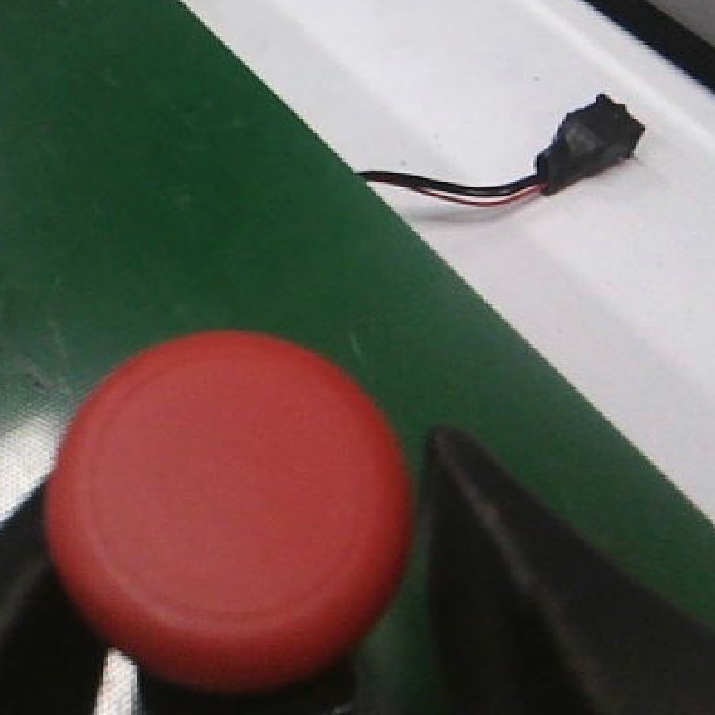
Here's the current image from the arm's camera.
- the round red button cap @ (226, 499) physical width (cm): 3.4
